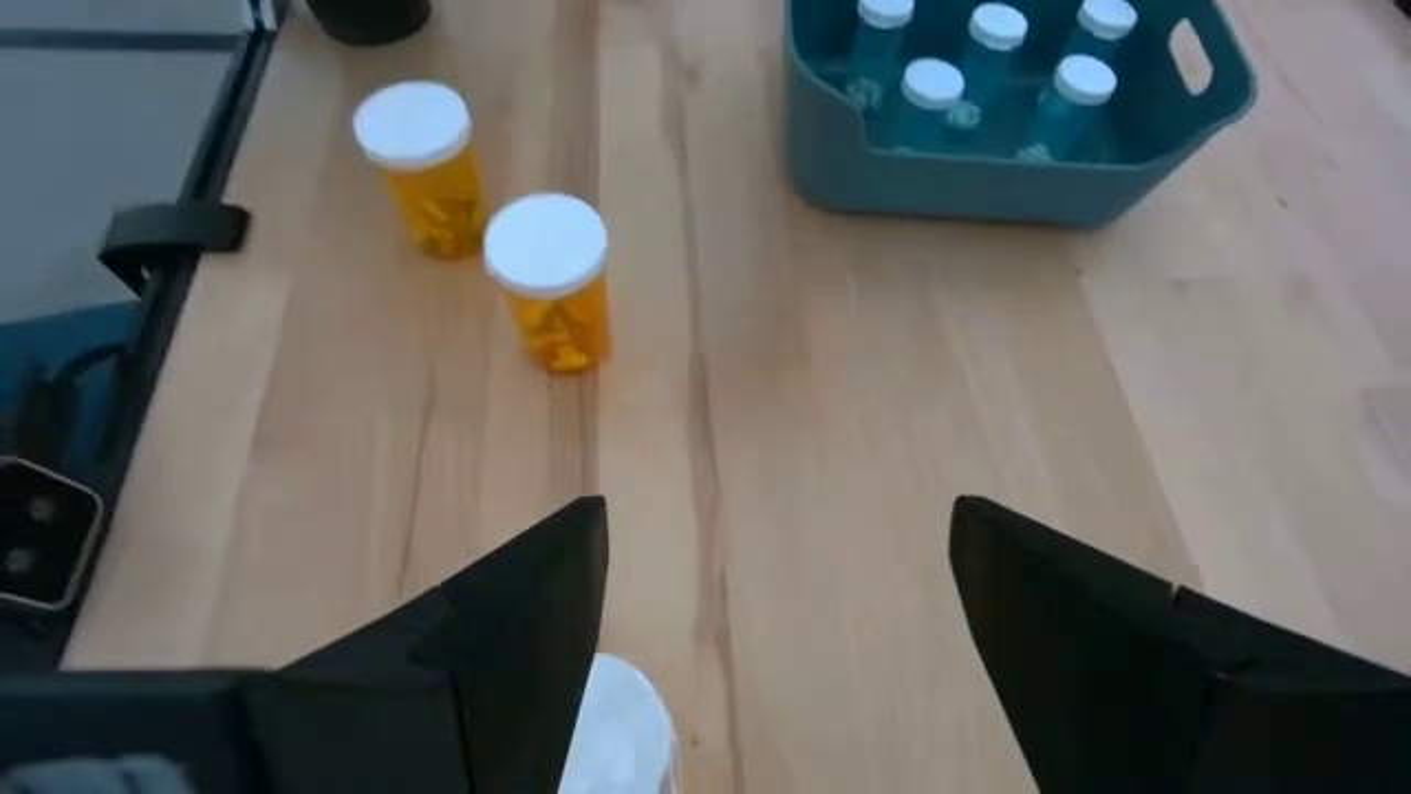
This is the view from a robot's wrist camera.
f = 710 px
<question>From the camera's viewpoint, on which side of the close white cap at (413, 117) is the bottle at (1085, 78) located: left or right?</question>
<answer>Right</answer>
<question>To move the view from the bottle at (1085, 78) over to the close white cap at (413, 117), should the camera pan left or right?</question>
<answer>Left</answer>
